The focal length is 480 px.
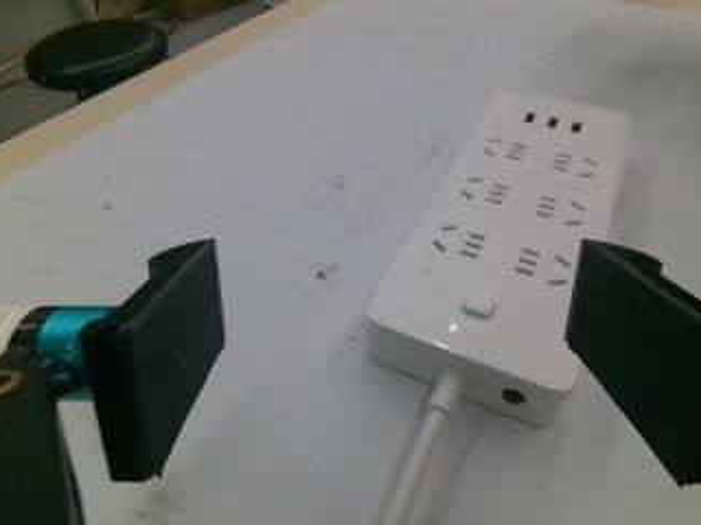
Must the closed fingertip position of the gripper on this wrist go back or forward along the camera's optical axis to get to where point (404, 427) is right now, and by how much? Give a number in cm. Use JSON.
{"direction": "forward", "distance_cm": 7.9}

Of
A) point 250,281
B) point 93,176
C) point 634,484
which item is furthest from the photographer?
point 93,176

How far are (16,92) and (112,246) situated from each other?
247.9 cm

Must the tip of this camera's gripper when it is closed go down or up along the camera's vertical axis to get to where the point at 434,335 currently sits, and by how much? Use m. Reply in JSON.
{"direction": "down", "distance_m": 0.022}

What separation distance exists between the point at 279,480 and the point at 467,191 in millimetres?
168

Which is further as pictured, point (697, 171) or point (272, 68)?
point (272, 68)

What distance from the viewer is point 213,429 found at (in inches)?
7.68

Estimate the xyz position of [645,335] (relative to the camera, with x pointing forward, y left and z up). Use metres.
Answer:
(0.082, -0.052, -0.013)

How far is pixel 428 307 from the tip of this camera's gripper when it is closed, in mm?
89

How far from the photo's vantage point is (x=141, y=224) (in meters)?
0.29

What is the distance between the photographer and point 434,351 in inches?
7.44

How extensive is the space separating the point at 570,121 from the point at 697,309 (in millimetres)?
266

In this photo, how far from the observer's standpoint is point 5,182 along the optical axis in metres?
0.33

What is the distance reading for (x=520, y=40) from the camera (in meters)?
0.48

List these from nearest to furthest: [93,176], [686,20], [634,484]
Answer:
[634,484] < [93,176] < [686,20]

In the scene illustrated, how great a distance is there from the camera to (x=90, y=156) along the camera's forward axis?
1.149 feet

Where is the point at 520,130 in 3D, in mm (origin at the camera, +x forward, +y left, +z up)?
(297, -107, 83)

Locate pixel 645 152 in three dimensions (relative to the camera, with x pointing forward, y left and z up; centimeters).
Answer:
(32.9, -20.6, 7.7)

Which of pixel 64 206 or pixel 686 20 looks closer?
pixel 64 206

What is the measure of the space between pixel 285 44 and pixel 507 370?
43.0 cm

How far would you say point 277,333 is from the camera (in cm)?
22.9

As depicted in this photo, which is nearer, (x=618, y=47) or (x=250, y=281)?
(x=250, y=281)

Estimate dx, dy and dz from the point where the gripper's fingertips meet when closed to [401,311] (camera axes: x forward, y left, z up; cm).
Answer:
(8.4, -1.1, -1.3)

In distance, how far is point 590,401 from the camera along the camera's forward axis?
198mm

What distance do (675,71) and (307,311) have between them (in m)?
0.41

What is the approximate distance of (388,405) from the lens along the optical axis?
0.656 feet

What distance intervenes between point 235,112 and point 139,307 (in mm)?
345
